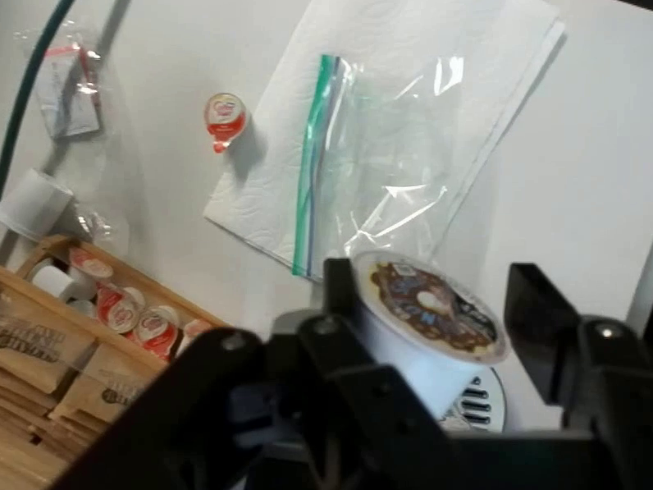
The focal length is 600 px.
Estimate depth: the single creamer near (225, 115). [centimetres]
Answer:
46.3 centimetres
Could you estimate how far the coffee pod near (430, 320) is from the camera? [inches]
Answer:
6.0 inches
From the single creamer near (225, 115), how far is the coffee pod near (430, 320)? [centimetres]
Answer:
34.9 centimetres
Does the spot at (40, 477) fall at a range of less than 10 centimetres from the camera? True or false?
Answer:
false
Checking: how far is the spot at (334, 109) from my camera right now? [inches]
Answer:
19.1 inches
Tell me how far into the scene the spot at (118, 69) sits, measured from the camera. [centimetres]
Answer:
48.5 centimetres
